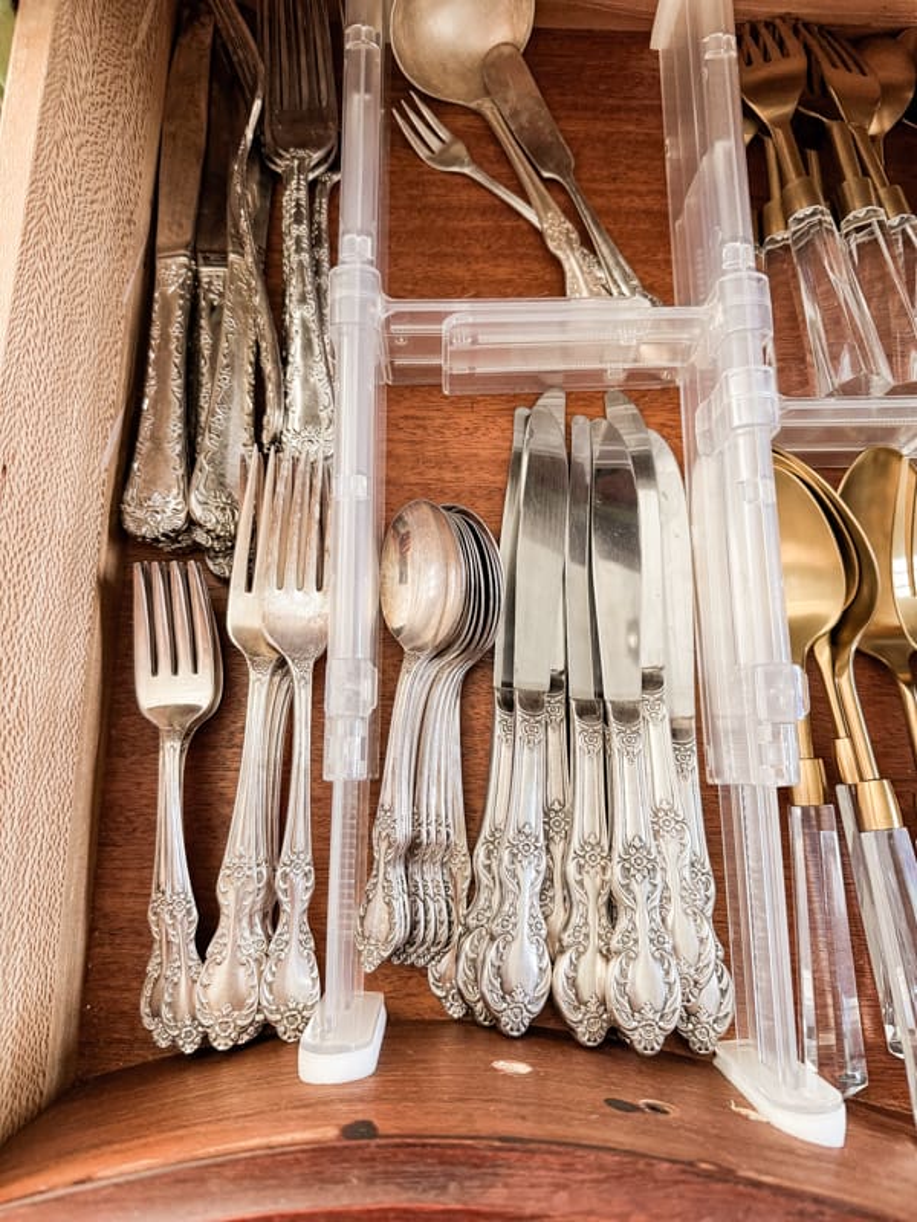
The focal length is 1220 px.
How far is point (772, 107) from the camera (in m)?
0.50
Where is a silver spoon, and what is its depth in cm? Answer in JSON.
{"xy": [421, 639], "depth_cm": 40.8}
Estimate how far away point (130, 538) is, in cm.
44.4
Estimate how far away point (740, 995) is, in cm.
38.2
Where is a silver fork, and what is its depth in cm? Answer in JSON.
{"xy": [252, 807], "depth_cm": 39.8}
